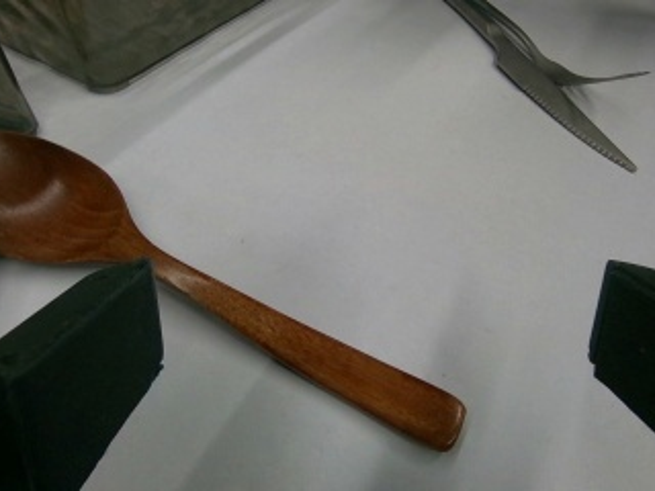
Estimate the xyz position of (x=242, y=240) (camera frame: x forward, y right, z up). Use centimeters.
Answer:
(15.7, -3.0, 0.2)

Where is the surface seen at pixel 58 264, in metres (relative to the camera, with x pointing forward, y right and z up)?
(0.143, -0.087, -0.006)

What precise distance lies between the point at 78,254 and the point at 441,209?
0.129 m

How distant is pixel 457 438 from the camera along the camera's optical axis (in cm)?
12.2

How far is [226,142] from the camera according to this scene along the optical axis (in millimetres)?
188

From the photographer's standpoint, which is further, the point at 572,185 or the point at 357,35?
the point at 357,35

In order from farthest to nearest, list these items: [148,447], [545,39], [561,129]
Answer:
[545,39] → [561,129] → [148,447]

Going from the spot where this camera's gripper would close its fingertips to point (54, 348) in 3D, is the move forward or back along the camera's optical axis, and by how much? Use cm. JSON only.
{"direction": "back", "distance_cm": 5.4}

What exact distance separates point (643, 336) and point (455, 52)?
0.225 meters

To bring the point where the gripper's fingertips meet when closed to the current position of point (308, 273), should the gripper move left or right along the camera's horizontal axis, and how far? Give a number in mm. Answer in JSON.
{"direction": "left", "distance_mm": 19}

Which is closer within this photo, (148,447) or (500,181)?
(148,447)

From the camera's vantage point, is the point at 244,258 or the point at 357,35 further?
the point at 357,35

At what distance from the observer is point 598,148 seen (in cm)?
21.1

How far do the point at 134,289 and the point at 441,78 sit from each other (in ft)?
0.688

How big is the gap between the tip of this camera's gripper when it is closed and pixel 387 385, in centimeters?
3.6

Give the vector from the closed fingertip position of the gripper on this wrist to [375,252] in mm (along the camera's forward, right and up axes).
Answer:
(47, 5, 4)

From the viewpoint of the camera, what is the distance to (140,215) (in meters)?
0.159

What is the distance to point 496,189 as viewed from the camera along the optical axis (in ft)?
0.613

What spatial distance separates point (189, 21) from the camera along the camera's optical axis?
0.220 metres

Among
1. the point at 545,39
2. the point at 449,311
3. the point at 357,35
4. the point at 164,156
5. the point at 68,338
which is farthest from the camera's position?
the point at 545,39

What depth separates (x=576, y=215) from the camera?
0.182 metres

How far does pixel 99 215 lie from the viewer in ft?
0.475

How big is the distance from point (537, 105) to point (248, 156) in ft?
0.507

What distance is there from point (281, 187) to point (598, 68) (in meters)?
0.218

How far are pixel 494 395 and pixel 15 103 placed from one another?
19.6 cm

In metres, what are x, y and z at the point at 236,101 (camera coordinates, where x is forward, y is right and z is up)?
(0.205, -0.042, 0.067)

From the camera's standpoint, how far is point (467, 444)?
4.77 inches
